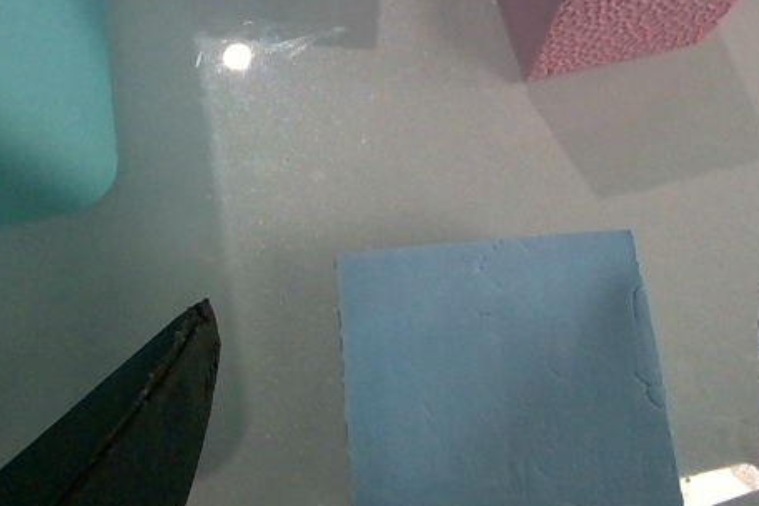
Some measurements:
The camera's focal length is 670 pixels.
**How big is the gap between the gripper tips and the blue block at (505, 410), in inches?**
1.1 inches

